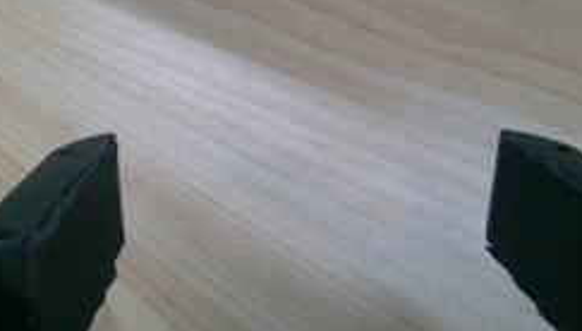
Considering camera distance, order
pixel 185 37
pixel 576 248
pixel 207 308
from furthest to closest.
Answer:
pixel 185 37
pixel 207 308
pixel 576 248

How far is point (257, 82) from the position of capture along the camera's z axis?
158 millimetres

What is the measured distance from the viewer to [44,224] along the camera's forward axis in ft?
0.216

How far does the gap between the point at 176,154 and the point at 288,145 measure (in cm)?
3.2

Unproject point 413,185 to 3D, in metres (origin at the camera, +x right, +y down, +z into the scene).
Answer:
(0.033, 0.005, 0.143)

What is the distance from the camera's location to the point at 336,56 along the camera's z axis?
0.533 feet

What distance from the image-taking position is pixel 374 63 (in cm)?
16.1

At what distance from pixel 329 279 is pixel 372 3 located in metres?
0.093

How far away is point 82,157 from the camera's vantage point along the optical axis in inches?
3.27

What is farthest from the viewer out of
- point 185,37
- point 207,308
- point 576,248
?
point 185,37

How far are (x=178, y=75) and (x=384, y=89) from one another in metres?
0.063

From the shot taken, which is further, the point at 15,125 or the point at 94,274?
the point at 15,125

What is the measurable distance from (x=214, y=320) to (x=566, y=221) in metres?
0.081

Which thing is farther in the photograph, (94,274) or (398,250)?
(398,250)

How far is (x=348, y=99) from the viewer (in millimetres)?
155

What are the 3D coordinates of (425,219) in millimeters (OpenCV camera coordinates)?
(35, 14, 139)

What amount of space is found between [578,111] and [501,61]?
0.026m

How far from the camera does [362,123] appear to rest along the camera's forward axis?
151 mm

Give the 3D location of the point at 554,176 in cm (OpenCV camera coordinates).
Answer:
(3.9, 0.1, 8.1)

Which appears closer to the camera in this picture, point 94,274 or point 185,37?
point 94,274

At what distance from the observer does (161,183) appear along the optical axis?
14.2 cm

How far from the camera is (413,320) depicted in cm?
12.8

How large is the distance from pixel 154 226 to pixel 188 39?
0.209 ft
